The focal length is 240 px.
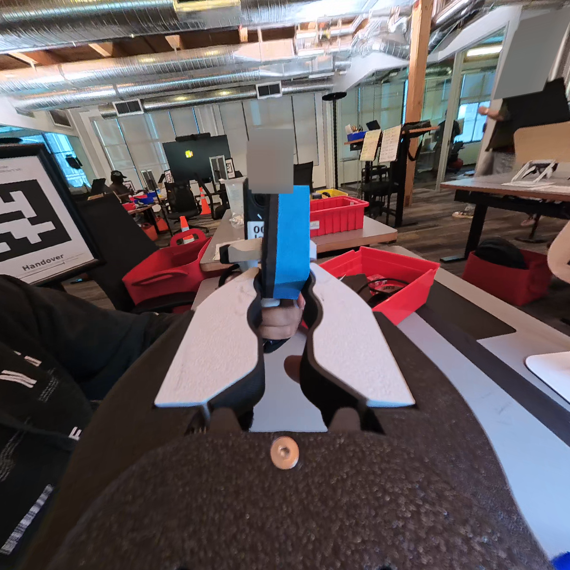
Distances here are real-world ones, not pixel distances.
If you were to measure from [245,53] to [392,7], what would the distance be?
253.5cm

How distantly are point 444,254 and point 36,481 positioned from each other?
298.4 cm

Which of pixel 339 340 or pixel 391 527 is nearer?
pixel 391 527

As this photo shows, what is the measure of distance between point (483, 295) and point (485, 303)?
0.033 metres

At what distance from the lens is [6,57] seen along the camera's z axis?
373.0 cm

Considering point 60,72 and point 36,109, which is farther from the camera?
point 36,109

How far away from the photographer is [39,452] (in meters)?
0.265

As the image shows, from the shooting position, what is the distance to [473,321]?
0.499 m

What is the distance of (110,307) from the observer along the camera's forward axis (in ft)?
7.829

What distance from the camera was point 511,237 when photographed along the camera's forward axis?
2662 millimetres

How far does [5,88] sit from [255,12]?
14.432 feet

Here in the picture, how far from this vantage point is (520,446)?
29.5 centimetres

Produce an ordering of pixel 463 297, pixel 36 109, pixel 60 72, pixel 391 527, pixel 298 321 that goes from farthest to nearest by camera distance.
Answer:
pixel 36 109 → pixel 60 72 → pixel 463 297 → pixel 298 321 → pixel 391 527

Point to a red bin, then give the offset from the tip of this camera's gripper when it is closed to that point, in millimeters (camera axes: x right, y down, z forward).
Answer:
(401, 277), offset (296, -10, 463)

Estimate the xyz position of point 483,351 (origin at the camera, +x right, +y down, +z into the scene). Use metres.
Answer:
(0.356, 0.119, 0.429)

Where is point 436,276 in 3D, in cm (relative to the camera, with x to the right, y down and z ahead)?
(43.3, -2.5, 68.2)

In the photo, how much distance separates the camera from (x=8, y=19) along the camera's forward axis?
2425 millimetres

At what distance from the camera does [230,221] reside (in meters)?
1.385
